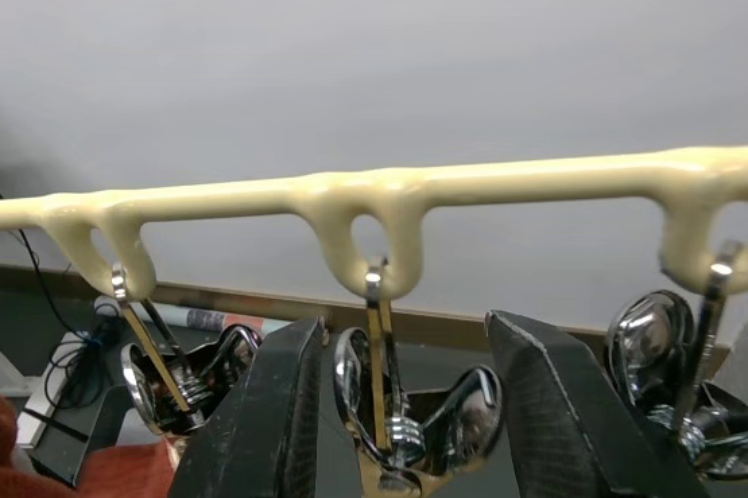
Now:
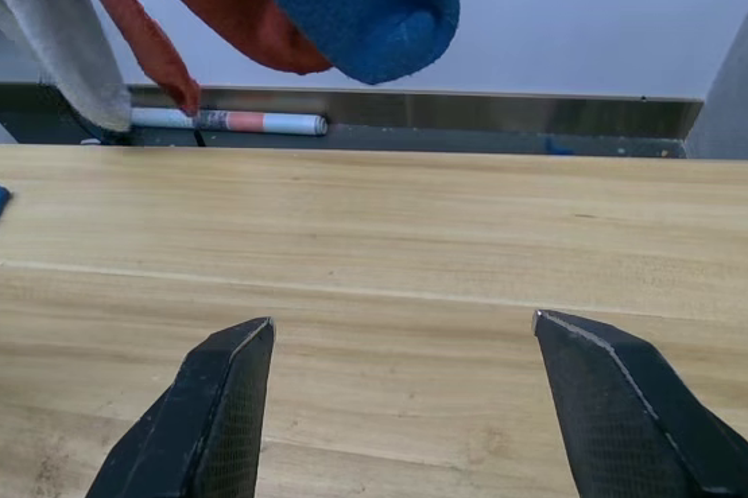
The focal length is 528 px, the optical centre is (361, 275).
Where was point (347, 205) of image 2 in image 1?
out of view
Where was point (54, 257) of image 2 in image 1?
out of view
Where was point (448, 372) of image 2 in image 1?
out of view
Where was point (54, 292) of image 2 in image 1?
out of view
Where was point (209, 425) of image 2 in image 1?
on the gripper
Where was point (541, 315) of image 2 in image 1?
on the gripper
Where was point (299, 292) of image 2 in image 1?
out of view
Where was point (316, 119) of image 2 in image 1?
hidden
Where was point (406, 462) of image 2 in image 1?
out of view
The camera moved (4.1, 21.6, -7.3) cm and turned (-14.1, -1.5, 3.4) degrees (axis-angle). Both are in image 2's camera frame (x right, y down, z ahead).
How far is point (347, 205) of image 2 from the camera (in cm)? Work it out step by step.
Match in image 1: out of view, so can't triangulate
Depth ≈ 33.4 cm
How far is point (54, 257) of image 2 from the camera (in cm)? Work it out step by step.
Match in image 1: out of view, so can't triangulate
Depth ≈ 34.0 cm
